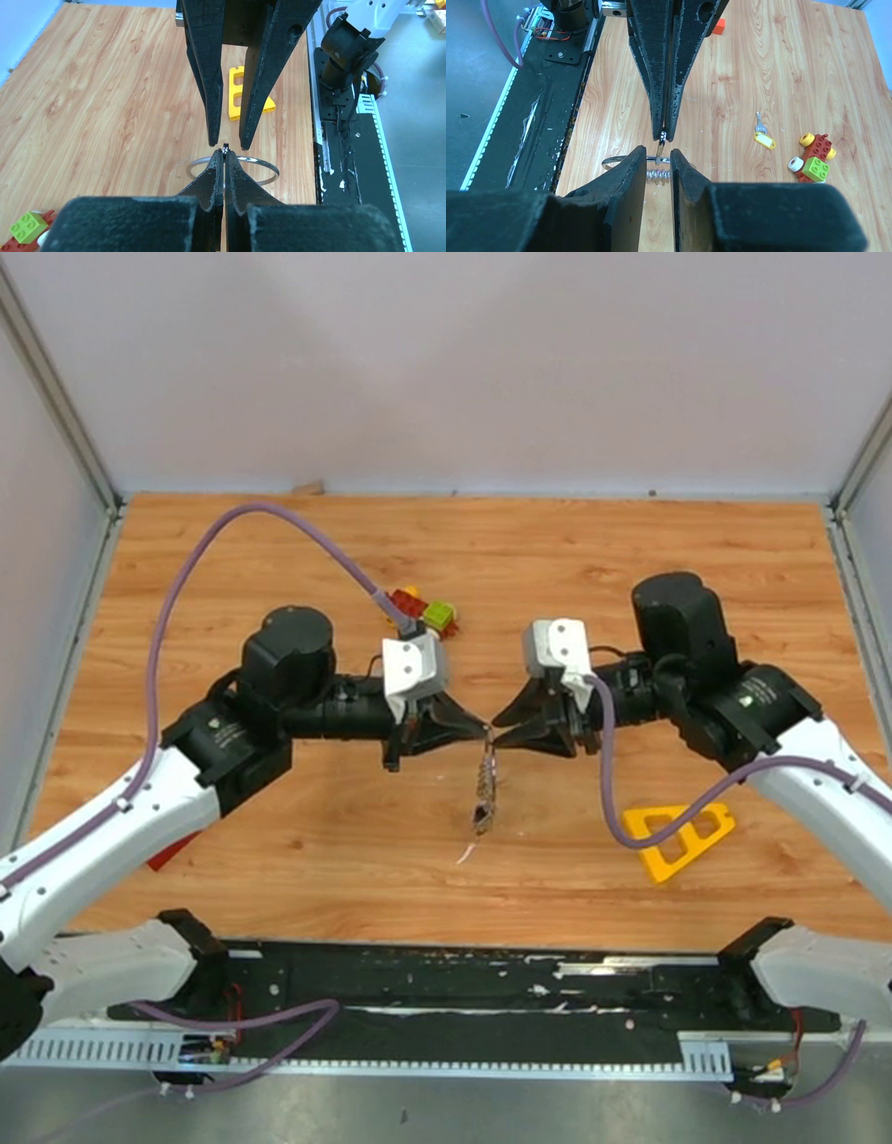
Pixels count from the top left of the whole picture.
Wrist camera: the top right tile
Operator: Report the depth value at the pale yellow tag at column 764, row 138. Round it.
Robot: 45 centimetres, roughly.
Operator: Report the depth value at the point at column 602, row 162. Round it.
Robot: 39 centimetres, roughly.
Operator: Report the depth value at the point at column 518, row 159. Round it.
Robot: 37 centimetres, roughly.
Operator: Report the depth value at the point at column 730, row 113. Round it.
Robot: 46 centimetres, roughly.
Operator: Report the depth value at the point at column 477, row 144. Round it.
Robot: 37 centimetres, roughly.
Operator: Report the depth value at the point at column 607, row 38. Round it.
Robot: 49 centimetres, roughly.
